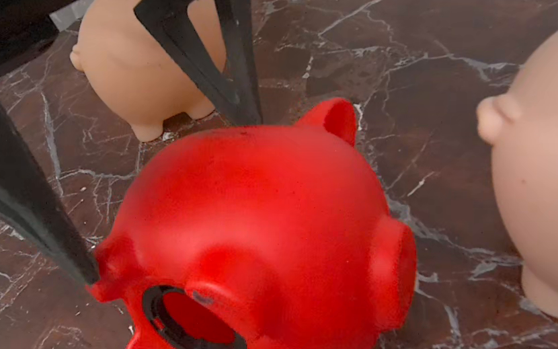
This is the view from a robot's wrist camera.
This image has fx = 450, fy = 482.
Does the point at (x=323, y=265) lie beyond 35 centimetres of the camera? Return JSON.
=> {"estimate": false}
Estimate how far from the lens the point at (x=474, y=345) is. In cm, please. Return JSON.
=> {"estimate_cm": 19.8}
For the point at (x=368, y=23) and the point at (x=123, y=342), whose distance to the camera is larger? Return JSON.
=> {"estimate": "point at (x=368, y=23)"}
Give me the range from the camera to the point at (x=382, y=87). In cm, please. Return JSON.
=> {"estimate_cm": 33.0}
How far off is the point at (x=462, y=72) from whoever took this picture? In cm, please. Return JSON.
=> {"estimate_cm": 31.6}
